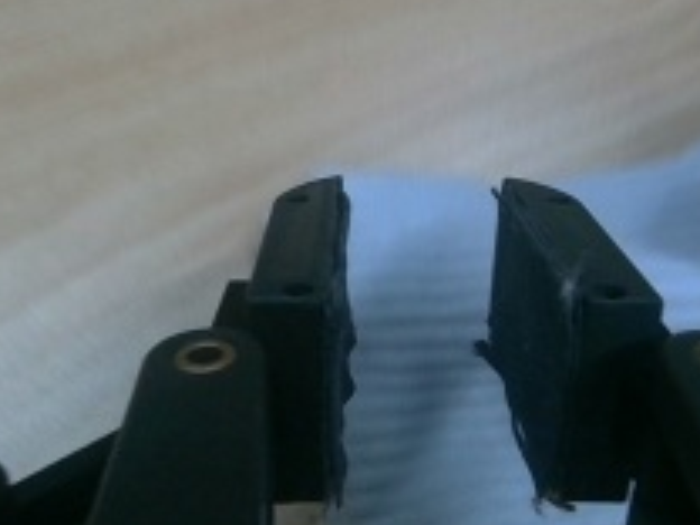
Please report the distance between the lens and the spot at pixel (200,193). Use a full sentence.
=> From the viewpoint of this photo, the spot at pixel (200,193) is 15.0 cm away.
How far would I have to move to get from the spot at pixel (136,243) to the spot at pixel (200,193) in a straight line? Use a full sentence.
=> The spot at pixel (200,193) lies at a distance from the spot at pixel (136,243) of about 1.7 cm.
Roughly how far is the spot at pixel (42,496) from the spot at pixel (331,85) in the actual scene? Use a full sentence.
=> Measured in 3D, the distance from the spot at pixel (42,496) to the spot at pixel (331,85) is 12.0 cm.
what is distance of the spot at pixel (331,85) to the camera
Use a full sentence.
=> The z-distance from the camera to the spot at pixel (331,85) is 16.6 cm.
